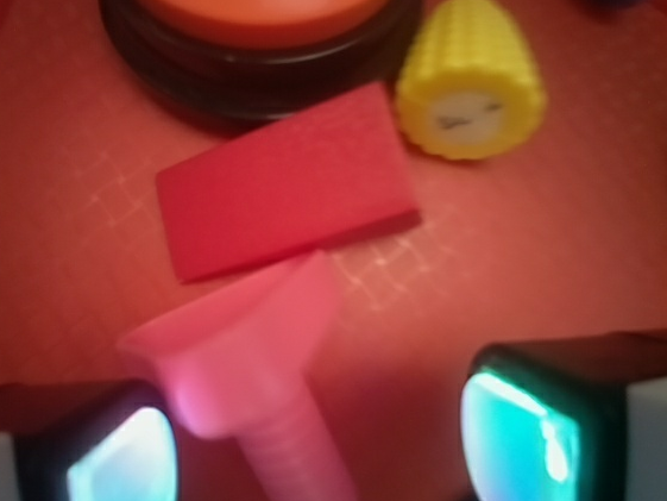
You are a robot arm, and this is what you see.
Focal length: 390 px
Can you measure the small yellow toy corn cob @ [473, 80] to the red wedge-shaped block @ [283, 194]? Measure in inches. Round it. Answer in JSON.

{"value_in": 2}

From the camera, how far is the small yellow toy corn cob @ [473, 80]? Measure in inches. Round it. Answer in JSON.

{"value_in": 3}

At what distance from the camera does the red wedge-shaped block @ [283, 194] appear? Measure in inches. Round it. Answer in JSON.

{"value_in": 3}

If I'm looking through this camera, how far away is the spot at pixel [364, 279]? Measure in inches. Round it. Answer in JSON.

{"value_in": 4}

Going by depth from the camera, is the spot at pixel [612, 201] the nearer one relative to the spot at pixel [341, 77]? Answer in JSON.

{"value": false}

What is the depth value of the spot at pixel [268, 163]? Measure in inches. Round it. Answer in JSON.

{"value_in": 4}

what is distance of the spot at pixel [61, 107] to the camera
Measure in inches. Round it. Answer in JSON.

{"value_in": 4}

